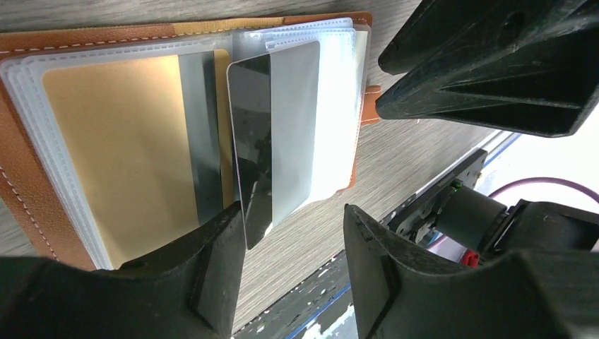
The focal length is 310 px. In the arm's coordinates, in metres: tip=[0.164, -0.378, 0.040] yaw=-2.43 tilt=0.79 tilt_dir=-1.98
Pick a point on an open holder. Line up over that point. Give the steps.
Open holder: pixel (21, 177)
Where the gripper would land: (274, 194)
Gap right in the image: about -0.088 m
Gap up in the image: about 0.044 m
Image right, in the arm's axes = (cos(yaw), sin(yaw)) = (cos(-2.43), sin(-2.43)) = (-0.757, -0.653)
Image up, in the arm's axes = (-sin(yaw), cos(yaw)) = (0.653, -0.757)
Move = gap right * image right + gap up * image up = -0.088 * (-0.757, -0.653) + 0.044 * (0.653, -0.757) = (0.095, 0.024) m
New position = tip + move = (0.164, -0.378) + (0.095, 0.024) = (0.259, -0.354) m
Distance to move = sqrt(0.095^2 + 0.024^2) = 0.098 m
Lined up before moving (within 0.02 m)? 0.098 >= 0.02, so no
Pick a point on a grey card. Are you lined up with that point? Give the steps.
Grey card: pixel (282, 134)
Where the gripper would land: (274, 194)
Gap right in the image: about 0.006 m
Gap up in the image: about 0.032 m
Image right, in the arm's axes = (cos(yaw), sin(yaw)) = (cos(-2.43), sin(-2.43)) = (-0.757, -0.653)
Image up, in the arm's axes = (-sin(yaw), cos(yaw)) = (0.653, -0.757)
Move = gap right * image right + gap up * image up = 0.006 * (-0.757, -0.653) + 0.032 * (0.653, -0.757) = (0.016, -0.028) m
New position = tip + move = (0.164, -0.378) + (0.016, -0.028) = (0.180, -0.406) m
Distance to move = sqrt(0.016^2 + (-0.028)^2) = 0.032 m
Lined up (within 0.02 m)? 0.032 >= 0.02, so no
